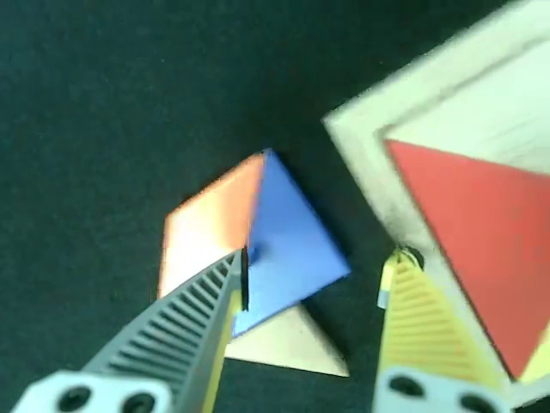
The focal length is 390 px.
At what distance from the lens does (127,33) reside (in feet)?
0.364

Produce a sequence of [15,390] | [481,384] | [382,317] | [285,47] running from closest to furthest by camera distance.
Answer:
[481,384] < [285,47] < [382,317] < [15,390]

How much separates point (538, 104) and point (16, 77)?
150 mm

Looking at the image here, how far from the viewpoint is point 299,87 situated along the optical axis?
0.112 metres

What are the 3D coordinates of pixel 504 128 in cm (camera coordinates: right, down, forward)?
(6.7, -2.0, 11.0)

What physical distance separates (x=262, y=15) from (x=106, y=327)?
0.116 metres

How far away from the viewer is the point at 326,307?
13.2 cm

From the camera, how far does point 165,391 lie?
7.1cm

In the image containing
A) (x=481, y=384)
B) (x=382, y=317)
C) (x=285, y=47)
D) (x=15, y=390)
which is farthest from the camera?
(x=15, y=390)

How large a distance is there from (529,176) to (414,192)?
3.2 cm

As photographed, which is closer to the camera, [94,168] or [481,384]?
[481,384]

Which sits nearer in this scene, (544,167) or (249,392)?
(544,167)

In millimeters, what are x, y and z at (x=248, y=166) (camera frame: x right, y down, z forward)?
(-5, -10, 115)

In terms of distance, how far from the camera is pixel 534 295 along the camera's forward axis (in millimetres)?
123

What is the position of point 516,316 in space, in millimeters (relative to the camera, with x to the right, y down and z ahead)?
(80, 37, 125)

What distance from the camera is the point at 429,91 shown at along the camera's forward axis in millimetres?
109

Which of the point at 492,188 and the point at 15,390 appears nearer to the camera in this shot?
the point at 492,188

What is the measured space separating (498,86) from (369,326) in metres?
0.083

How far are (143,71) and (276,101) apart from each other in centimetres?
4.0

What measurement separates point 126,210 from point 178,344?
56 millimetres

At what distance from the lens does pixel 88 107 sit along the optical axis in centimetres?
11.8

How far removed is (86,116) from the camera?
119 millimetres

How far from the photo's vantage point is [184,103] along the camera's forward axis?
11.5cm
